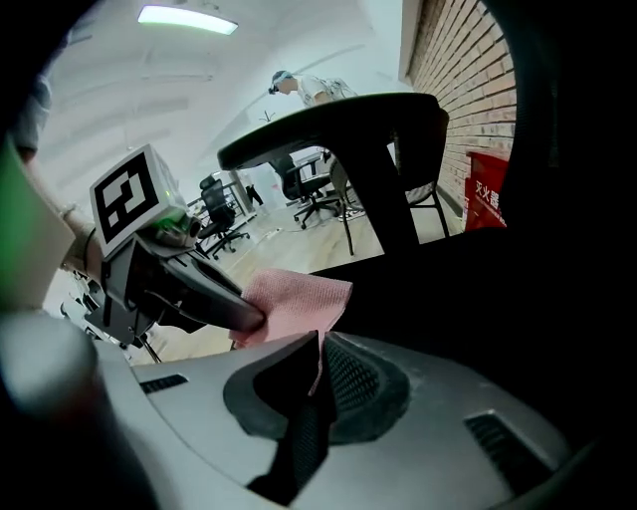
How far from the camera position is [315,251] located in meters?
1.320

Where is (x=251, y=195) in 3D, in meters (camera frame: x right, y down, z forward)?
(-1.643, -1.423, 3.224)

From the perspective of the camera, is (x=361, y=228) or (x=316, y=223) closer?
(x=361, y=228)

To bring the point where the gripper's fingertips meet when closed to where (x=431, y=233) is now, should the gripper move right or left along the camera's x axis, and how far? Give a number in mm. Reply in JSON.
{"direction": "right", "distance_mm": 785}

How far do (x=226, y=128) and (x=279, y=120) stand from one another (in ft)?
12.864

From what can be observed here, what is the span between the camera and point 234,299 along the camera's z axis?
0.119 m

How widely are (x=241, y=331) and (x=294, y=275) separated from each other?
0.078 metres

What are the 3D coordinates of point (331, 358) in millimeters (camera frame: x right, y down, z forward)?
(8, 73, 95)

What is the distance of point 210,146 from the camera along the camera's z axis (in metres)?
2.658

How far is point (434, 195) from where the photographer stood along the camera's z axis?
55.9 cm

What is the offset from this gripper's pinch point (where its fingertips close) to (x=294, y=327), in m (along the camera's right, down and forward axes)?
(-0.017, 0.010, 0.018)

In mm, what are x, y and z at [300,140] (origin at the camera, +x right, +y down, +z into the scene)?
(-20, -113, 125)

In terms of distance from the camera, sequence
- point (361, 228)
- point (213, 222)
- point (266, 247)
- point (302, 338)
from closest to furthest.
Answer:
point (302, 338) < point (361, 228) < point (266, 247) < point (213, 222)

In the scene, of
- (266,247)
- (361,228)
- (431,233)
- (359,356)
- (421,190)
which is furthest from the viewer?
(266,247)

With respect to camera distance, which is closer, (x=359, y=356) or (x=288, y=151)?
(x=359, y=356)

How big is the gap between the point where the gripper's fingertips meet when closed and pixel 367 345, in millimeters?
44

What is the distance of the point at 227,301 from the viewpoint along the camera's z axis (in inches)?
4.40

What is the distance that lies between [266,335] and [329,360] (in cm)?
7.0

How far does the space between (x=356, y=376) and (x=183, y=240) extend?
0.614ft

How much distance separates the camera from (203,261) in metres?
0.140

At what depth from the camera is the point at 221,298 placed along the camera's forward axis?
0.108 m

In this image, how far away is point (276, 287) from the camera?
142 mm

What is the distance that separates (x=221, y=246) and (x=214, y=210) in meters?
0.609

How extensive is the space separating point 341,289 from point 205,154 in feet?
15.592

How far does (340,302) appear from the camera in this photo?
12.0 cm

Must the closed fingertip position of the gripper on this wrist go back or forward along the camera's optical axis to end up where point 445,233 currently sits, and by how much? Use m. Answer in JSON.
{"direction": "forward", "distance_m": 0.540}

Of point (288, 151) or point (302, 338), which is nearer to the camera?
point (302, 338)
